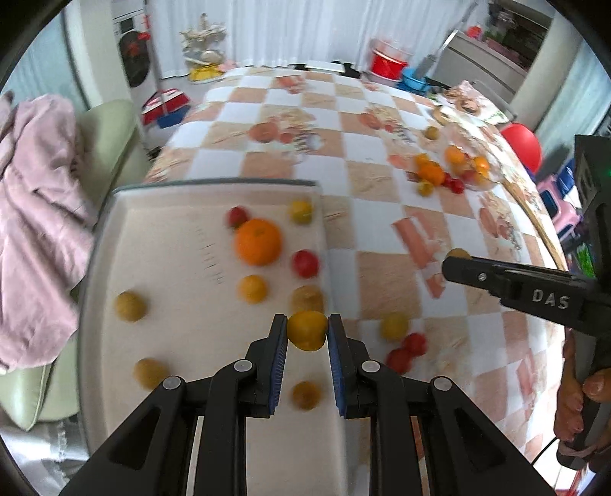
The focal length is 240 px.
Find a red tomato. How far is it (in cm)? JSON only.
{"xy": [304, 260], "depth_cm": 18.8}
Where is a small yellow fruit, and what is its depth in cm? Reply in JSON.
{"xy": [253, 286], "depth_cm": 17.1}
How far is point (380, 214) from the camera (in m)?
0.24
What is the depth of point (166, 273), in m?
0.18
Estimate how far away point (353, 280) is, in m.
0.21
